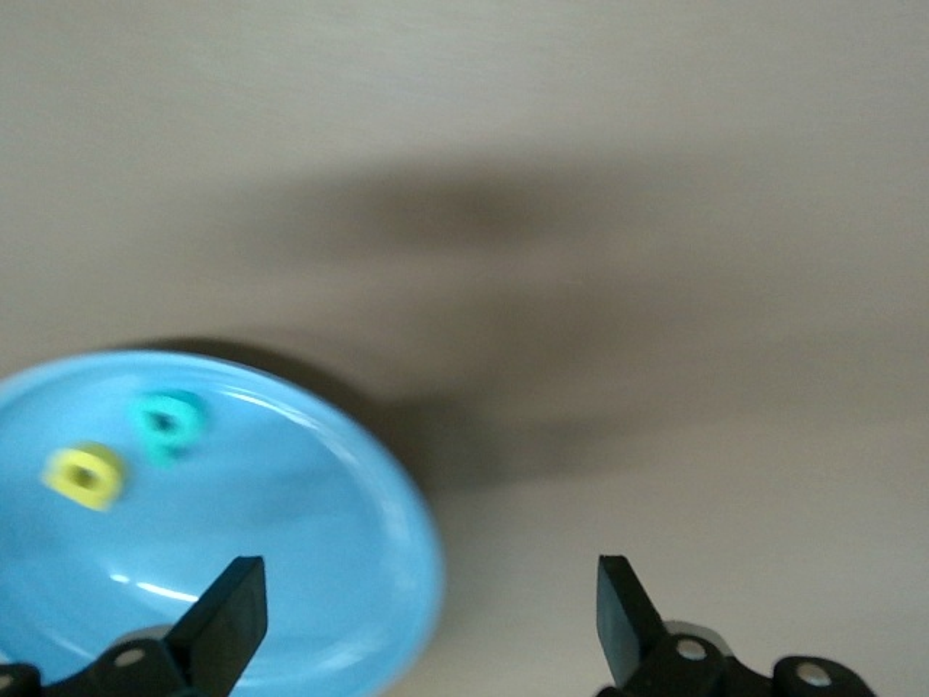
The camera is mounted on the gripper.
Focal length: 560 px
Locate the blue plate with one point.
(x=291, y=508)
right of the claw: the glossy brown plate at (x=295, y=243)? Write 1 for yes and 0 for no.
I can't find the glossy brown plate in this picture.
